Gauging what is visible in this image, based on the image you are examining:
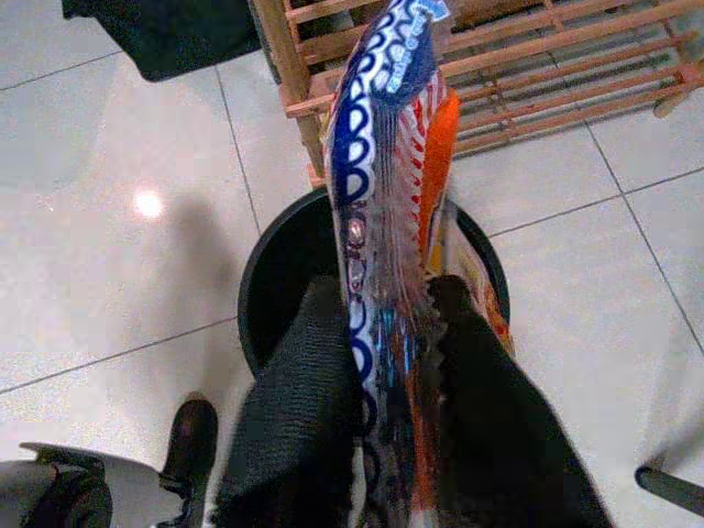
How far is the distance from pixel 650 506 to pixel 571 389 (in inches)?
7.02

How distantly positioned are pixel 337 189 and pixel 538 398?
0.143ft

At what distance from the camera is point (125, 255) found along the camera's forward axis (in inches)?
29.57

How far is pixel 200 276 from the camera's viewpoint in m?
0.731

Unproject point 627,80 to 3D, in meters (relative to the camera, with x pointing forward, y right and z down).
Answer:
(0.687, 0.425, -0.274)

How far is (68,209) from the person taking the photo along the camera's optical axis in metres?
0.782

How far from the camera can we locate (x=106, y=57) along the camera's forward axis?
853 millimetres

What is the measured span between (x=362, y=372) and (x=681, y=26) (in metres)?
0.889

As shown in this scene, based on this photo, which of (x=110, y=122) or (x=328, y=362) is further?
(x=110, y=122)

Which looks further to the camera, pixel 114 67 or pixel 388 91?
pixel 114 67

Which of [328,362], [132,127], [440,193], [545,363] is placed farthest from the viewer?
[132,127]

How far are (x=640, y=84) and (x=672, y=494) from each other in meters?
0.584

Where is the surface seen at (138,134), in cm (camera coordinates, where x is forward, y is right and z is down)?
(80.9, -38.8, -22.5)

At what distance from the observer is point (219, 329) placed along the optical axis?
2.314 ft

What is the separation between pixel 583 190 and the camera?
715 millimetres

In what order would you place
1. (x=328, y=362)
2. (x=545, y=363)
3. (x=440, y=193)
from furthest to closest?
(x=545, y=363) > (x=440, y=193) > (x=328, y=362)

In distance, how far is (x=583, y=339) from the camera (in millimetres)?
669

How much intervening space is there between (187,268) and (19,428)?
1.133ft

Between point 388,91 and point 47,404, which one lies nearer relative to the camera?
point 388,91

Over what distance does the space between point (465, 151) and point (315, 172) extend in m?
0.258

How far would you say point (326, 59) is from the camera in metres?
0.508

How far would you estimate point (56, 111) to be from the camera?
0.834 metres

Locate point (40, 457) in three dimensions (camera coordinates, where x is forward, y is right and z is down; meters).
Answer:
(0.370, -0.258, 0.164)
